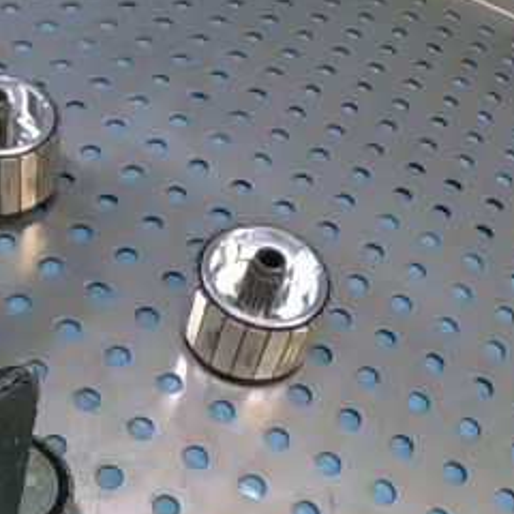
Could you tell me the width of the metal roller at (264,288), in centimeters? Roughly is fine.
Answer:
3
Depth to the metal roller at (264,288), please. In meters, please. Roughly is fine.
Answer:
0.21
